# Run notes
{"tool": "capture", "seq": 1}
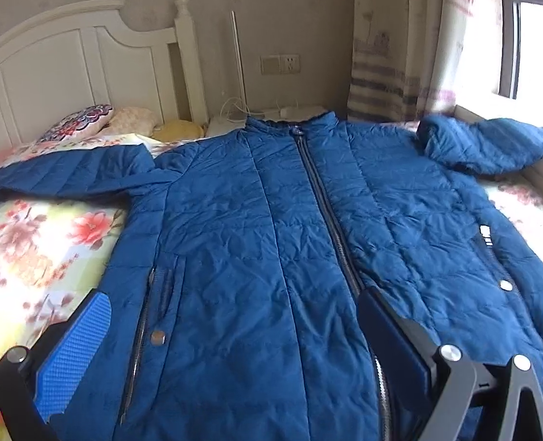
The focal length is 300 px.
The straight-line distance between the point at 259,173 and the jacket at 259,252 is 183mm.
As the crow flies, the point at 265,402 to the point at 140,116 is 1186mm.
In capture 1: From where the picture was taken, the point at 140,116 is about 1089mm away.
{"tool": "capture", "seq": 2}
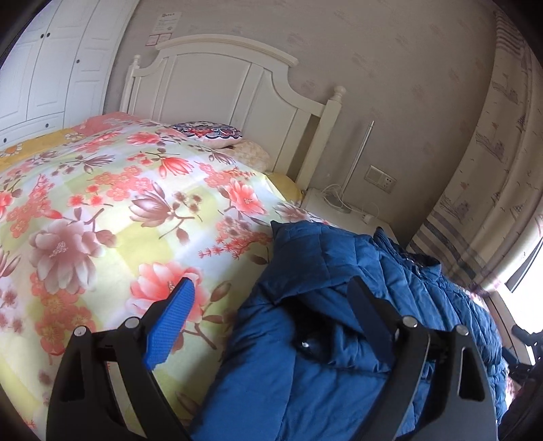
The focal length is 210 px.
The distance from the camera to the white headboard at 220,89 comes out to 960mm.
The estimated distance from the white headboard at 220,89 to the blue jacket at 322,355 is 1219mm.
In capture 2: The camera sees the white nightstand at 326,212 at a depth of 872mm.
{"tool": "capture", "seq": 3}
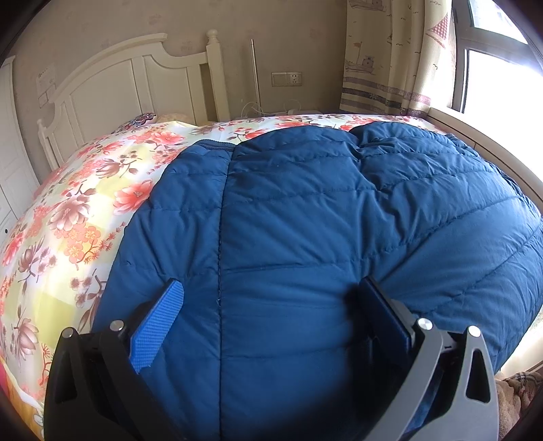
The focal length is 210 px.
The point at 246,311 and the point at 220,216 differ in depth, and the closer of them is the point at 246,311.
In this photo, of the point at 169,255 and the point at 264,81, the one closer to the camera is the point at 169,255.
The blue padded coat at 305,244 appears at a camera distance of 124mm.
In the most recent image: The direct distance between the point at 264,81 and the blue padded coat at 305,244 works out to 1164mm.
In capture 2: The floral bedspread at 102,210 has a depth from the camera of 162mm.
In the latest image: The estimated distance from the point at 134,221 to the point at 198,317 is 94mm.
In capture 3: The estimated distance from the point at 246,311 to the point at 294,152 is 141mm.
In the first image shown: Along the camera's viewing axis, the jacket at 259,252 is 312mm out.
